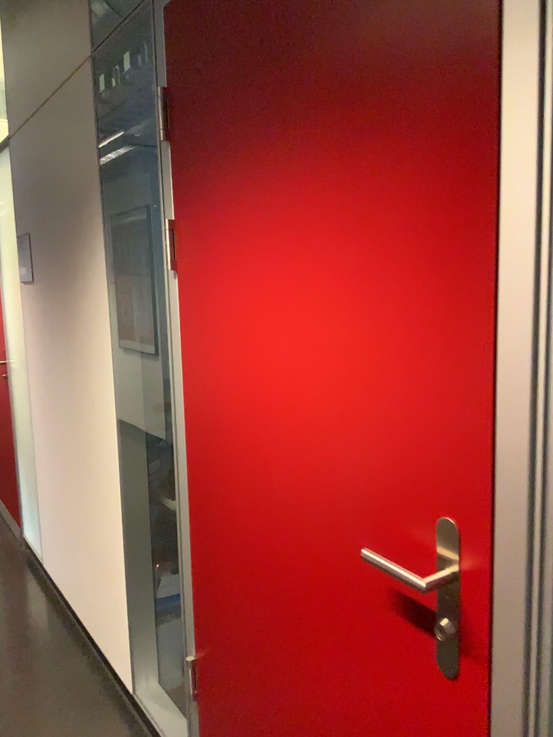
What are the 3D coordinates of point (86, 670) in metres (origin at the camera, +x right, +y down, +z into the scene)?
(-0.72, 1.15, 2.43)

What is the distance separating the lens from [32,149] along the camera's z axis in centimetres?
249

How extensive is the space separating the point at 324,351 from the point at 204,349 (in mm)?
466

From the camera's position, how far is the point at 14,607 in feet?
9.53

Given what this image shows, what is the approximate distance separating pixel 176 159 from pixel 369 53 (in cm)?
66

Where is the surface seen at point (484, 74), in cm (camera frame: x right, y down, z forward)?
(25, -35, 76)

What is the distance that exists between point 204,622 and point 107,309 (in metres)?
0.98

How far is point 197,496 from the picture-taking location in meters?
1.59

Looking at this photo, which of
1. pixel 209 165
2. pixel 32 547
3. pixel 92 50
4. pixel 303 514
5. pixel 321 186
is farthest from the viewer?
pixel 32 547

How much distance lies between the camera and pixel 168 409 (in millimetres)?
2060

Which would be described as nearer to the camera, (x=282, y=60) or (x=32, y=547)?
(x=282, y=60)

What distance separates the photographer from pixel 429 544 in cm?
92

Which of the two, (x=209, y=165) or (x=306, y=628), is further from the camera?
(x=209, y=165)

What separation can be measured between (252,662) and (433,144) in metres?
1.13

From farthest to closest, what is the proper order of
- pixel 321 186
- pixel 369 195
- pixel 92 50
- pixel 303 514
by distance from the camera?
pixel 92 50, pixel 303 514, pixel 321 186, pixel 369 195

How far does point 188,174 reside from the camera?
144 cm

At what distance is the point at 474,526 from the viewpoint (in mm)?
848

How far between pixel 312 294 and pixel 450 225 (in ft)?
1.04

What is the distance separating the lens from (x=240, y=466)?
137 centimetres

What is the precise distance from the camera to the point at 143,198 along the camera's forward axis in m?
1.99

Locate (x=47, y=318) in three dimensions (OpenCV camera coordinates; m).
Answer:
(-0.95, -0.21, 2.65)

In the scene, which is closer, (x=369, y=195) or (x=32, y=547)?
(x=369, y=195)

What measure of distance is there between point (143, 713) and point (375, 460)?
63.1 inches
